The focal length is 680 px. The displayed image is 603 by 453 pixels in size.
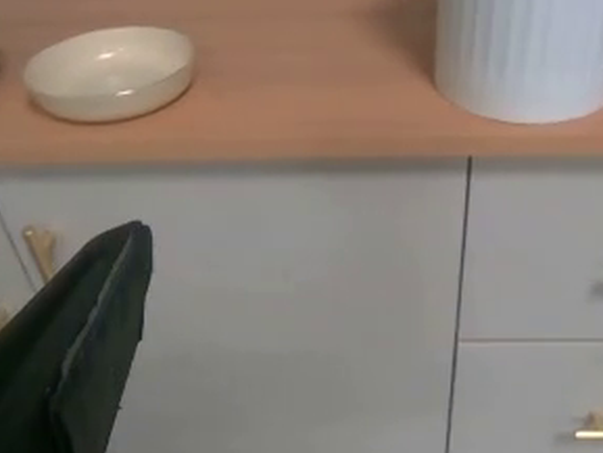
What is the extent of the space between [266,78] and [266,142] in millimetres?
100

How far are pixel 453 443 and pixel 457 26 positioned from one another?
1.486 feet

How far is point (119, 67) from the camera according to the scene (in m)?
0.574

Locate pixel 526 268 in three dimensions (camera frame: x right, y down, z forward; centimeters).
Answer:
(18.4, 3.4, 54.2)

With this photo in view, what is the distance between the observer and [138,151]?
0.483m

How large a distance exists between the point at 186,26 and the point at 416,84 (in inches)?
9.64

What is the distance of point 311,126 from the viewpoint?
482mm

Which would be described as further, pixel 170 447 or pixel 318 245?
pixel 170 447

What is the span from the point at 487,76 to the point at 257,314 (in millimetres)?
284

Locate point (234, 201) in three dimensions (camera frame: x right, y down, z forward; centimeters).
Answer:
(-4.9, -1.9, 52.1)

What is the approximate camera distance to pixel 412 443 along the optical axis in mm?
719

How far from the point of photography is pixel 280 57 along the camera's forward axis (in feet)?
1.895

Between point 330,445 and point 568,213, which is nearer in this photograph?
point 568,213

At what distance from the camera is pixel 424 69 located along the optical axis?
543mm

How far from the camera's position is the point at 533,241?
1.717ft

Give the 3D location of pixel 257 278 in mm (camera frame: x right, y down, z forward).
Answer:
(-35, 44, 574)

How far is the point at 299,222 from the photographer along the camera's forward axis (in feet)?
1.737

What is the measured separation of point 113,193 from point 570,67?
338mm

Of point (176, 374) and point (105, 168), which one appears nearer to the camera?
point (105, 168)

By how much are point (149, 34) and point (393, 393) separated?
0.397m

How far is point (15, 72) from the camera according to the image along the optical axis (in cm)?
58.6
